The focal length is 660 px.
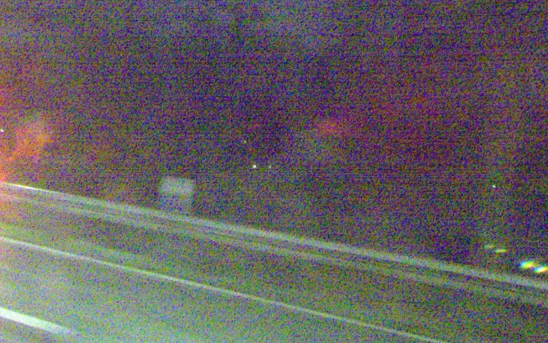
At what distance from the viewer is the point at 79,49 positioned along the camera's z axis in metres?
14.8

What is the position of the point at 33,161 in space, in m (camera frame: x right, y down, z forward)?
(-5.72, -0.23, 14.98)

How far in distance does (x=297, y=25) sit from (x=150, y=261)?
4977 millimetres

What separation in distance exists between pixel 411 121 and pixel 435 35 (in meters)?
24.5

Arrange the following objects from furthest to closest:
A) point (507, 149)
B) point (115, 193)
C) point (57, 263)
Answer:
point (115, 193) → point (507, 149) → point (57, 263)

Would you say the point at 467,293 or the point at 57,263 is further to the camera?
the point at 57,263

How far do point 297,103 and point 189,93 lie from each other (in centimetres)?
2961

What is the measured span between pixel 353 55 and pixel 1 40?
9528 millimetres

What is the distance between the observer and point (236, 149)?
43.9 metres

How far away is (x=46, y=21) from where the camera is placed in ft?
51.3

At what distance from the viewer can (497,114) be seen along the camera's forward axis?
14540 millimetres

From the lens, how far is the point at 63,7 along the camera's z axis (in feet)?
48.3

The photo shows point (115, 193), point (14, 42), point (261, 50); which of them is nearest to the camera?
point (14, 42)

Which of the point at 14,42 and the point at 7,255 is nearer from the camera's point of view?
the point at 7,255

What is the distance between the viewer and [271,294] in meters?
8.94

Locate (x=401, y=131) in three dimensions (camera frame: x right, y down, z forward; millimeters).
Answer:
(6955, -2158, 39485)

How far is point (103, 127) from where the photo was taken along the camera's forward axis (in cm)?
1465

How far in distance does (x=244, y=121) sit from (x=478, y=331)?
38.0m

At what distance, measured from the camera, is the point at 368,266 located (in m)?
8.51

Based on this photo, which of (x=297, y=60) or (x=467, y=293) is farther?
(x=297, y=60)

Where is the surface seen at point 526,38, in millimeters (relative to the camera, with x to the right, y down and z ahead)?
(4069, -2125, 11955)

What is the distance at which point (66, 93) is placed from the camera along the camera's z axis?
16455 millimetres

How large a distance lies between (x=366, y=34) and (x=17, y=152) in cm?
852
